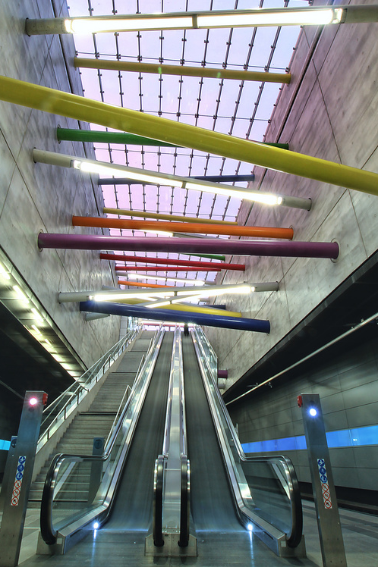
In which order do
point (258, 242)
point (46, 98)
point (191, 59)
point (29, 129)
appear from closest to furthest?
point (46, 98)
point (29, 129)
point (258, 242)
point (191, 59)

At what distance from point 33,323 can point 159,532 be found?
7.83m

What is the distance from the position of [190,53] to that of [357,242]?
427 inches

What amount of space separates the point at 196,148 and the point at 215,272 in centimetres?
2551

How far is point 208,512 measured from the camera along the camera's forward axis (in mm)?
7815

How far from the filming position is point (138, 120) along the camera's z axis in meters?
6.65

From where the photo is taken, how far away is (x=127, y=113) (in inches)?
260

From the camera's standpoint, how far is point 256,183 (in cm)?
1686

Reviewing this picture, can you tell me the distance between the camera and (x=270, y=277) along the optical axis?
51.6ft

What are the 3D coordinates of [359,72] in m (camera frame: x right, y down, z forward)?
(3.85, -4.78, 8.52)

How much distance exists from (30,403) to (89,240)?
20.5 feet

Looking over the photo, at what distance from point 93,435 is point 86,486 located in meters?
5.84

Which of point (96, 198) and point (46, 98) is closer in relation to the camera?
point (46, 98)

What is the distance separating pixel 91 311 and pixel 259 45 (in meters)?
12.6

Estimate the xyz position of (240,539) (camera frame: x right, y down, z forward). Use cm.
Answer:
(76, 382, 657)

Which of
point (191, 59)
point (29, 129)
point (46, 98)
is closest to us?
point (46, 98)

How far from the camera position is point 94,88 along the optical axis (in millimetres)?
15828

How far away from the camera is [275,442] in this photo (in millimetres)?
18459

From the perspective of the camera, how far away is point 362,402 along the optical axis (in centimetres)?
1228

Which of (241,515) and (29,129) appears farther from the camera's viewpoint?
(29,129)

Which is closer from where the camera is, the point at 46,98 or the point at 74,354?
the point at 46,98

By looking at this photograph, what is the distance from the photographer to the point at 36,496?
9.92 metres

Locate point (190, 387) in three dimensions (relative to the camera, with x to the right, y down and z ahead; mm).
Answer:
(52, 3911, 15866)
